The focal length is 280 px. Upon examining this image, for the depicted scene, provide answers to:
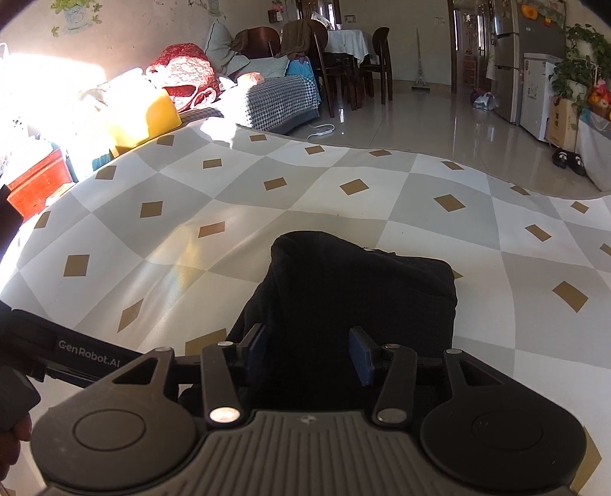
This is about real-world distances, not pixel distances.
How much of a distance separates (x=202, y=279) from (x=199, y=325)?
76mm

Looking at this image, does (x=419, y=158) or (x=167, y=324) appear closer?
(x=167, y=324)

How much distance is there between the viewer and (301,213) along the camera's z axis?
45.1 centimetres

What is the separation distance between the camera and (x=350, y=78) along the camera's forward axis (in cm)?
203.6

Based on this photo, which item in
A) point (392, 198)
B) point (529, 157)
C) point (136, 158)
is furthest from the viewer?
point (529, 157)

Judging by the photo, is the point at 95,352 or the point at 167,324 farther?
the point at 167,324

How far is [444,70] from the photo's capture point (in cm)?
327.0

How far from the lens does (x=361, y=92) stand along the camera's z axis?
2288 mm

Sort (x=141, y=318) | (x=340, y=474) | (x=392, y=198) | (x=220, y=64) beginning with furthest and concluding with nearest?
(x=220, y=64), (x=392, y=198), (x=141, y=318), (x=340, y=474)

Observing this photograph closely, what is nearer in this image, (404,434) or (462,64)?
(404,434)

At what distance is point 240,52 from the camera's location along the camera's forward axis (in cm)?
165.6

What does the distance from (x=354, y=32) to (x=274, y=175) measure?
86.25 inches

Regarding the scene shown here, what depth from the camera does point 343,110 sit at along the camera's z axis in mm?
2206

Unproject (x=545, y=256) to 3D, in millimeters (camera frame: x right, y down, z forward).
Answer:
(350, -14, 310)

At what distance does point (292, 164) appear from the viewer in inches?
24.73

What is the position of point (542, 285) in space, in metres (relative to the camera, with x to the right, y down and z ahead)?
(0.269, 0.023, 0.242)

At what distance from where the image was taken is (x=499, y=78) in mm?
1980

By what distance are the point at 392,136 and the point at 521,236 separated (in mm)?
1490

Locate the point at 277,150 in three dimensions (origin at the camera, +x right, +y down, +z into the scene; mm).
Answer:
(-74, -290, 675)

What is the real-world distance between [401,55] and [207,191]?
4469 millimetres

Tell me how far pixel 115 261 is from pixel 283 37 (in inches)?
84.65

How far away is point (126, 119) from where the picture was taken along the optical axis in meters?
0.58

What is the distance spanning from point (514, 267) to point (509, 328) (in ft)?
0.43
